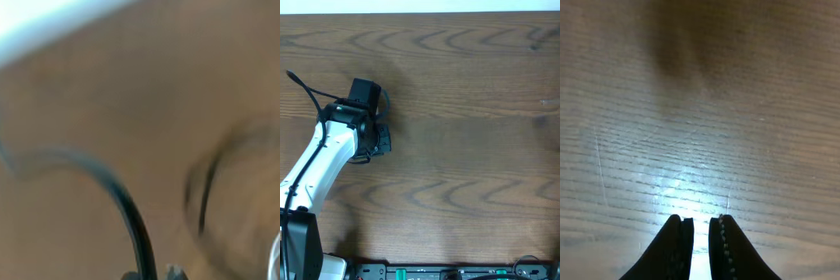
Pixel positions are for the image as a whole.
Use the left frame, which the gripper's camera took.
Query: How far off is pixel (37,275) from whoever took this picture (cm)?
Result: Close to 41.6 cm.
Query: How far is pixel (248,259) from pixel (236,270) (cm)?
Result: My estimate is 1.8 cm.
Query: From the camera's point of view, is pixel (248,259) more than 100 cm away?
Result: no
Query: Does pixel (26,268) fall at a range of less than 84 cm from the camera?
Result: yes
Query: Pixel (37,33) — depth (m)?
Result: It's 0.519 m away.
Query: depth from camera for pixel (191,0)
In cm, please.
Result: The depth is 57.7 cm.
